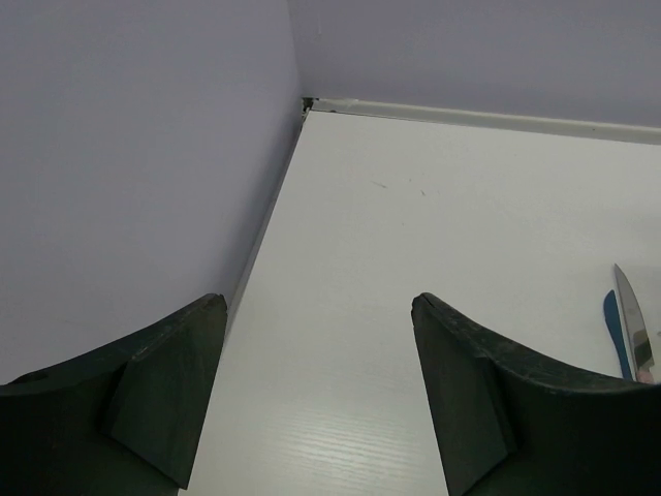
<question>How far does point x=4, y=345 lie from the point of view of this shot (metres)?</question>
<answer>Approximately 0.216 metres.</answer>
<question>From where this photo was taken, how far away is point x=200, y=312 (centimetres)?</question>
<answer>I'd say 12.4 centimetres.</answer>
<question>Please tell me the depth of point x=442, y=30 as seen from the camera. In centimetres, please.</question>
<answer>Roughly 52.3 centimetres from the viewpoint.</answer>
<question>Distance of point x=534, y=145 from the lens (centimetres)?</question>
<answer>Somewhere near 55.0 centimetres.</answer>
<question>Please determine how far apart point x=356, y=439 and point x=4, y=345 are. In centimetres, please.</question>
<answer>The distance is about 27.4 centimetres.</answer>
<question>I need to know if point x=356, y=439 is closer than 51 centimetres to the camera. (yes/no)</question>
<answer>yes</answer>
